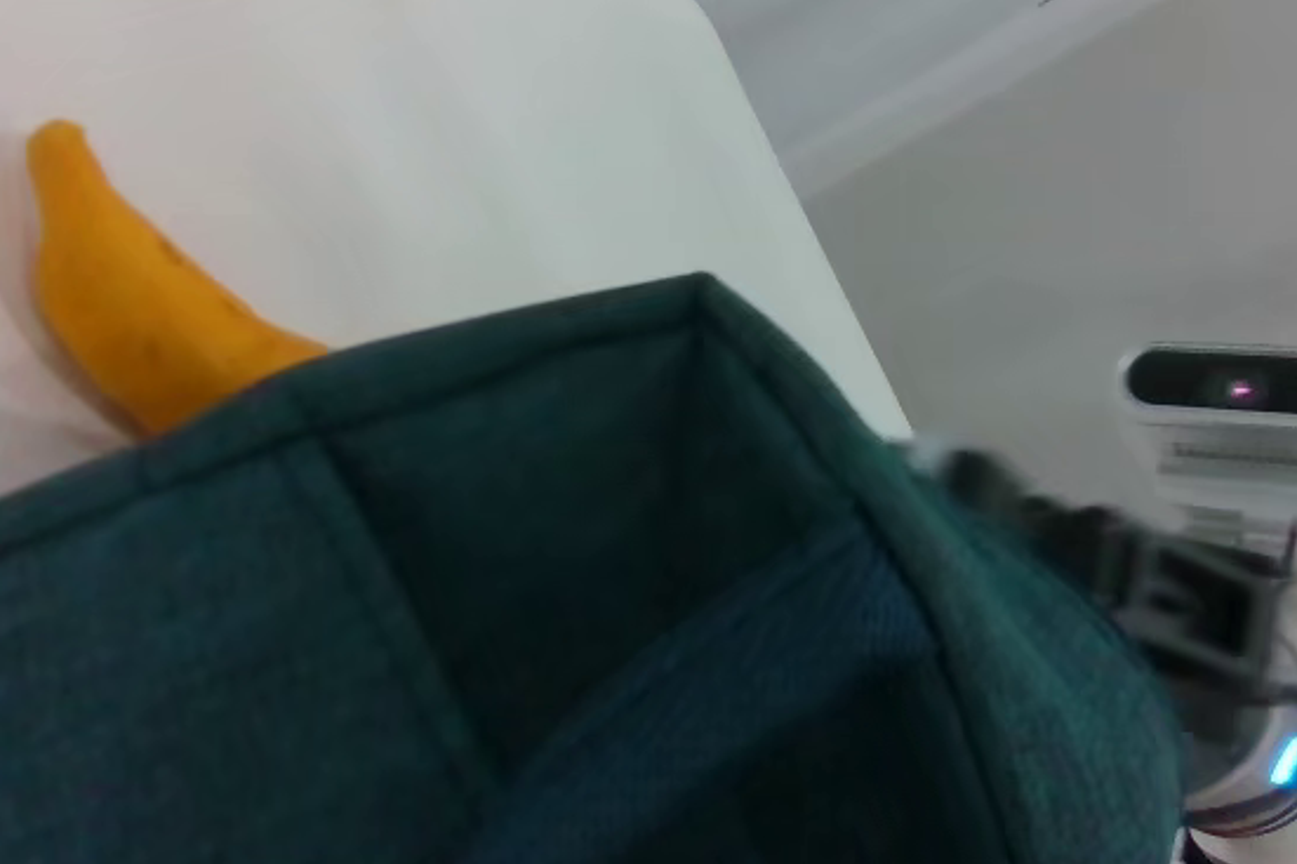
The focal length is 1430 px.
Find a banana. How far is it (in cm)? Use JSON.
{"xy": [128, 295], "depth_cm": 33.8}
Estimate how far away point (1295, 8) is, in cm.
150.7
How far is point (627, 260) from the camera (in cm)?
63.8
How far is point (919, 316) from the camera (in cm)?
169.6
